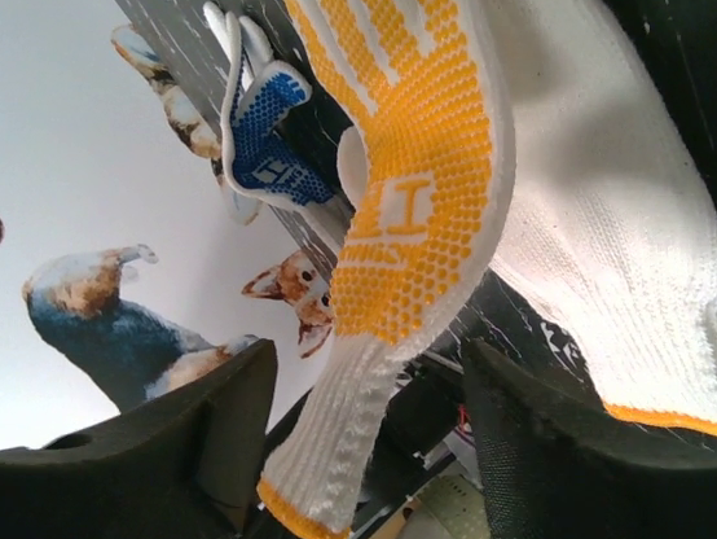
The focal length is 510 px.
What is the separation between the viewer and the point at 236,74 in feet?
1.012

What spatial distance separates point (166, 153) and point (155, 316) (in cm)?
22.2

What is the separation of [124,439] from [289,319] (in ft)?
2.284

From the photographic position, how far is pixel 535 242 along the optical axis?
188 mm

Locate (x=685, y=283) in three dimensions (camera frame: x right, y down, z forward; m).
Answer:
(0.092, 0.004, 0.139)

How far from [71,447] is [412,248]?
102 mm

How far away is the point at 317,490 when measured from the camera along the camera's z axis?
0.146 m

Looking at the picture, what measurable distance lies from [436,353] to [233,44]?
0.988ft

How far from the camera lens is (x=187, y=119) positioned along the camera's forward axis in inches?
27.75

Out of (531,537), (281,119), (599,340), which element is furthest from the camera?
(281,119)

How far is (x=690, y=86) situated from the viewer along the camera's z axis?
0.359 feet

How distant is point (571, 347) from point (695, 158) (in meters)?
0.137

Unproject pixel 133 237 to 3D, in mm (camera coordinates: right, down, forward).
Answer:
(-300, -42, 690)

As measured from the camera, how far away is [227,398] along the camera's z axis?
9.8 centimetres

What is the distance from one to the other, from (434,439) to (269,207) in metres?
0.427

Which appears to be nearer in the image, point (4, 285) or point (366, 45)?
point (366, 45)

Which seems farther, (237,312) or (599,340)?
(237,312)

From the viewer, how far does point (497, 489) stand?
105mm

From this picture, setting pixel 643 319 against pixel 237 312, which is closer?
pixel 643 319

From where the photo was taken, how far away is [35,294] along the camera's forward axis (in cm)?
65.5

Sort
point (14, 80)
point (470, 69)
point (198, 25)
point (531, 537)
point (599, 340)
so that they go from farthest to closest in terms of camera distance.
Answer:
point (14, 80), point (198, 25), point (599, 340), point (470, 69), point (531, 537)

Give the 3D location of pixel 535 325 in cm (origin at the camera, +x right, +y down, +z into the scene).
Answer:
(9.0, 2.9, 25.4)

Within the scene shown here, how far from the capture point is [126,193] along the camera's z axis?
684 millimetres
